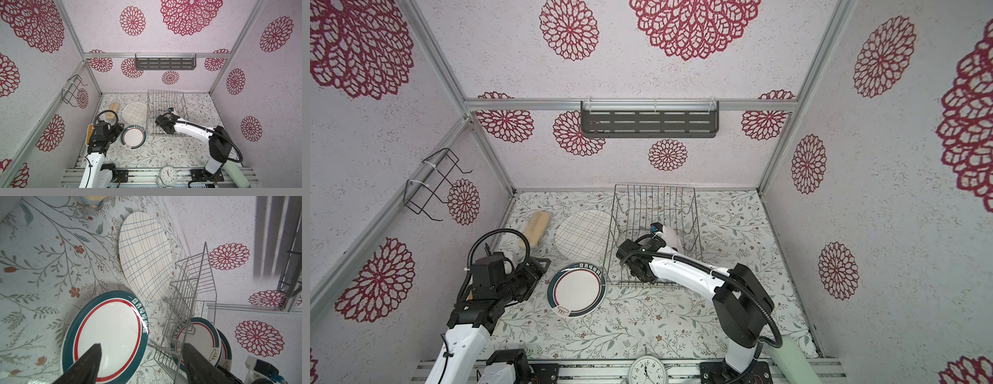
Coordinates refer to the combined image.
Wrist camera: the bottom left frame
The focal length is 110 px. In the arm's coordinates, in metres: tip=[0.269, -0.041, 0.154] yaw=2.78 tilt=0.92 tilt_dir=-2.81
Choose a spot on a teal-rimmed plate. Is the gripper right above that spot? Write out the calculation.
Teal-rimmed plate: pixel (106, 336)
Going straight down, the gripper lands at: (141, 350)
Offset right in the image ≈ 0.044 m, ignoring height (the point only appears left of the landing spot because of the viewpoint)
Offset up in the image ≈ -0.034 m, ignoring height (the point only appears above the landing spot because of the viewpoint)
Image right, in the arm's axes = (cos(yaw), sin(yaw)) = (cos(2.78), sin(2.78)) = (-0.935, 0.354)
Image up, in the arm's axes = (-sin(yaw), cos(yaw)) = (-0.354, -0.935)
Move = offset right * image right + offset up * image up = 0.044 * (-0.935, 0.354) + (-0.034) * (-0.354, -0.935) = (-0.029, 0.047) m
Goal = tip + move = (0.269, -0.041) + (-0.029, 0.047) = (0.240, 0.006) m
Distance to move = sqrt((-0.029)^2 + 0.047^2) = 0.055 m
Lined up (within 0.02 m)? 0.055 >= 0.02, so no
